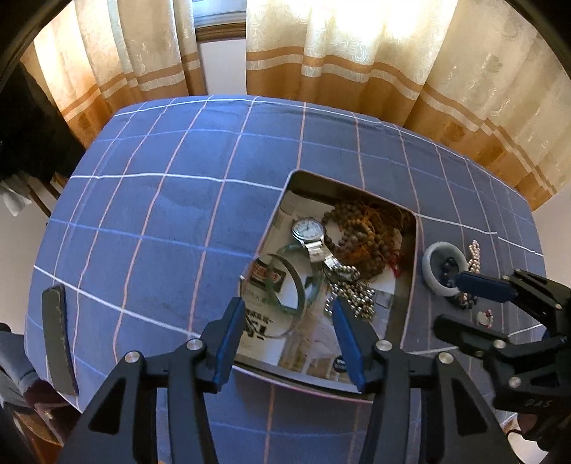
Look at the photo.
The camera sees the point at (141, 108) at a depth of 12.7 inches.
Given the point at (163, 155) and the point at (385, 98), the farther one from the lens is the point at (385, 98).
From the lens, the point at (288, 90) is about 24.1 inches away.
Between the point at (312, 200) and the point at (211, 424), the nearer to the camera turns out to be the point at (211, 424).
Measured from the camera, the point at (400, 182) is 11.3 inches away.
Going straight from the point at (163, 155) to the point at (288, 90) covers 21.9 inches.
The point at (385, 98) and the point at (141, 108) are 28.7 inches apart.
